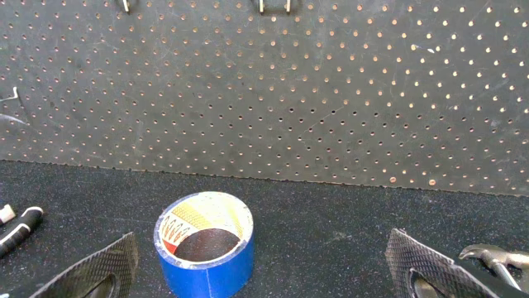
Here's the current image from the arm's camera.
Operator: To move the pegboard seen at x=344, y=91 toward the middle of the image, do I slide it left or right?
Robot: left
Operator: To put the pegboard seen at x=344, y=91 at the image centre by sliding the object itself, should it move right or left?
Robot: left
